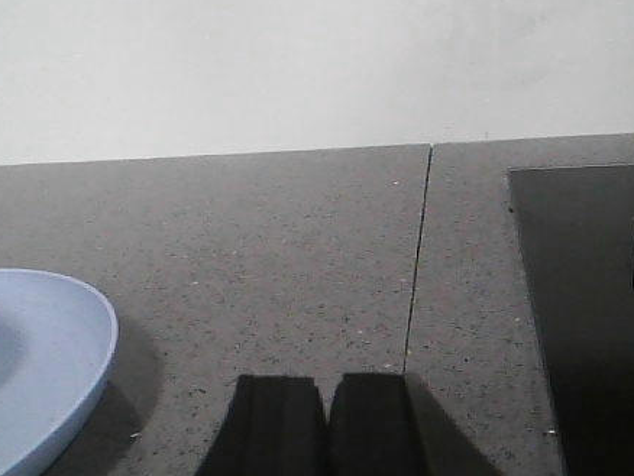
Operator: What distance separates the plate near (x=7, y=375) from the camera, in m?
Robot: 0.332
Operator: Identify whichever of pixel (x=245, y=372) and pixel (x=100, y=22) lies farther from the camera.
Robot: pixel (x=100, y=22)
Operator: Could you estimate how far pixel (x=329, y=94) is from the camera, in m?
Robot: 0.636
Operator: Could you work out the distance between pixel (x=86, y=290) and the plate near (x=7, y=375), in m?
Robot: 0.052
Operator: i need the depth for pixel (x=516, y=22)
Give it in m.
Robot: 0.582
